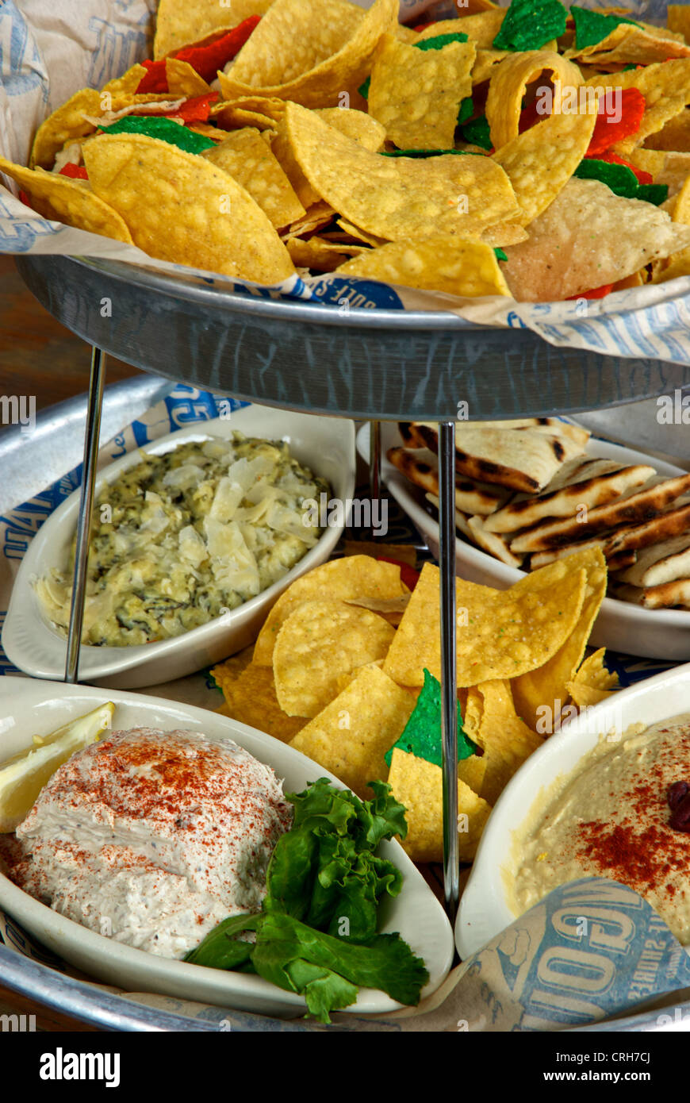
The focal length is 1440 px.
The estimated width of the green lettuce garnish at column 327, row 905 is 9.9cm.
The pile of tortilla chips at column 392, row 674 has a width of 18.8cm.
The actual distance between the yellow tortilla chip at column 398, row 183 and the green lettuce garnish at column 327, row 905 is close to 29.6cm.
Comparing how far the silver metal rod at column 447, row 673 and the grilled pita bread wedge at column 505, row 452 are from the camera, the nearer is the silver metal rod.
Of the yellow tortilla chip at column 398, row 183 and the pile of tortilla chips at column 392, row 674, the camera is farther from the pile of tortilla chips.
